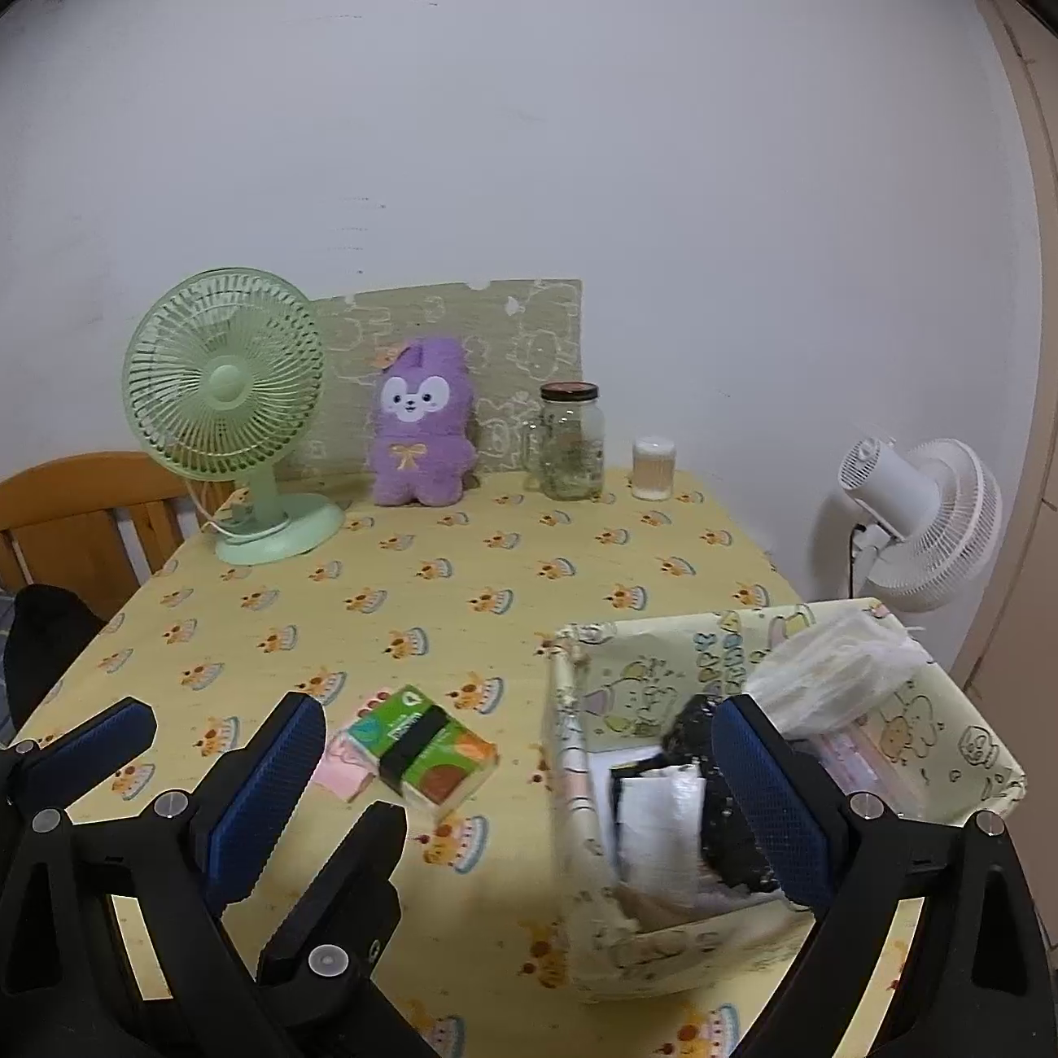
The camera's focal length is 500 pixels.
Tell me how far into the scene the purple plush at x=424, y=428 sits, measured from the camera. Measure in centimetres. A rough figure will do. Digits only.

59

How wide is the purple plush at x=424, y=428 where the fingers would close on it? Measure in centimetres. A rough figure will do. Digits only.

12

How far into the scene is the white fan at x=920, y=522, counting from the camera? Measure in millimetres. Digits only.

562

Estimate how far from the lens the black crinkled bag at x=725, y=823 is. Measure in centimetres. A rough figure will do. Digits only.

18

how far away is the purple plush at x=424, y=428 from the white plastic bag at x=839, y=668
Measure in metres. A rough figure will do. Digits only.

0.53

